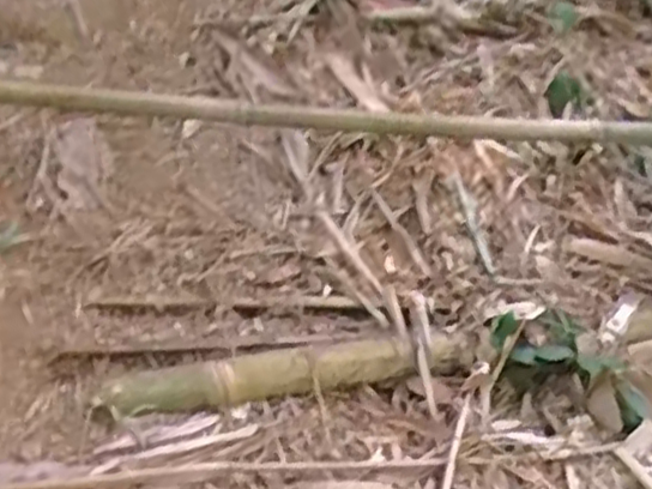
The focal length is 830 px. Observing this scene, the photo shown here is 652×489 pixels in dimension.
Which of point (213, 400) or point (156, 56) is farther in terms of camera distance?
point (156, 56)

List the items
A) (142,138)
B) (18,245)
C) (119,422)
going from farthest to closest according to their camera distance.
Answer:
(142,138) > (18,245) > (119,422)

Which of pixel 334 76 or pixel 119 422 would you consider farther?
pixel 334 76

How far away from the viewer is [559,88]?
1.579 meters

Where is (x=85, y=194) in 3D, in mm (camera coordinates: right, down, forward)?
(-376, -78, 1283)

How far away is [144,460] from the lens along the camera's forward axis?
1009mm

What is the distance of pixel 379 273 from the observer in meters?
1.284

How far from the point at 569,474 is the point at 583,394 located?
0.128 m

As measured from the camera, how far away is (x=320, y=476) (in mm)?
1059

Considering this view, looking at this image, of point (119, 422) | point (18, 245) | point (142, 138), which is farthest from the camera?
point (142, 138)

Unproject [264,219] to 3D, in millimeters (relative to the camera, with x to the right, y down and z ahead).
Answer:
(-97, -39, 1301)

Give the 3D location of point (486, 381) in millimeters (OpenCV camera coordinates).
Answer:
(230, 198, 1207)

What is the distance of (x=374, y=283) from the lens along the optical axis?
4.169ft

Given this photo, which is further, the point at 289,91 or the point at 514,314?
the point at 289,91

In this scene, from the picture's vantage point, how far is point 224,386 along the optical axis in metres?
1.106

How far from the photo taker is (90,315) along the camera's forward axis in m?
1.115

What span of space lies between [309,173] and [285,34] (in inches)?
13.04

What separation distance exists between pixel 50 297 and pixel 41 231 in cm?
15.7

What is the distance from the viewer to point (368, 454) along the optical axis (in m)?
1.109

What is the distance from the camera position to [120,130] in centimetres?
138.5

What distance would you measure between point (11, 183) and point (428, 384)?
0.763m

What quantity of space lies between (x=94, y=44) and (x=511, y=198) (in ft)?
2.520

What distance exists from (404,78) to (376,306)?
538mm
